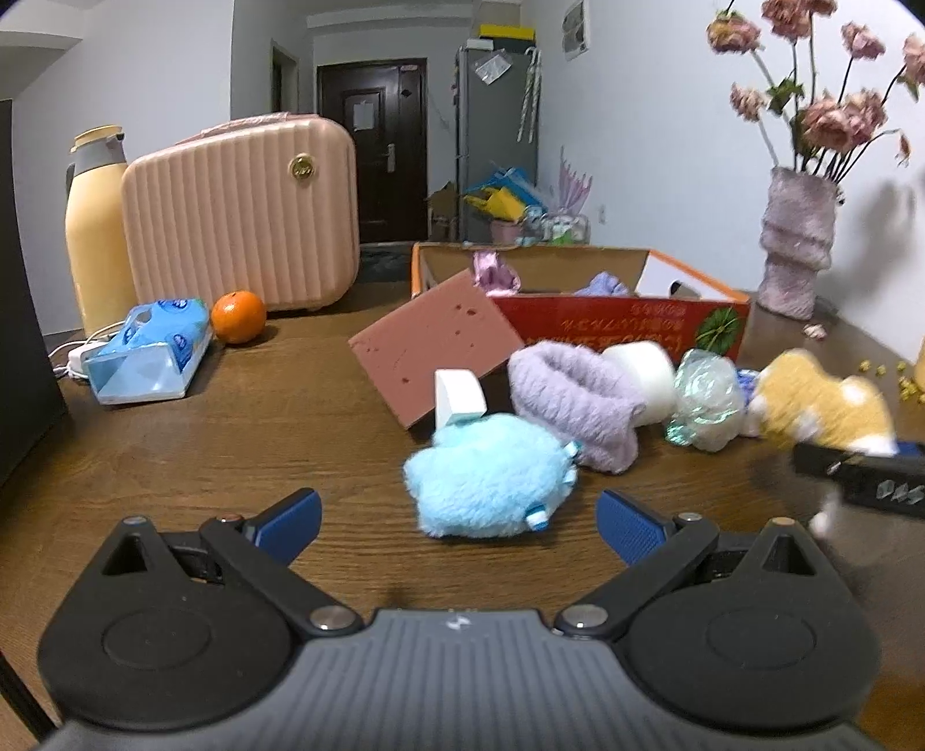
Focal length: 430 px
The gripper is over the white foam roll at [645, 376] and must go to the light blue plush at [486, 474]. Which way across the image should it move, right or left?
=> left
If a scanner swept across the photo starting from its left edge, which would it reach first, the white foam roll at [645, 376] or the pink sponge slab at [428, 347]?
=> the pink sponge slab
If you kept only the pixel columns with index above width / 2, would the part of the pink suitcase at [243, 214] still be visible?
=> no
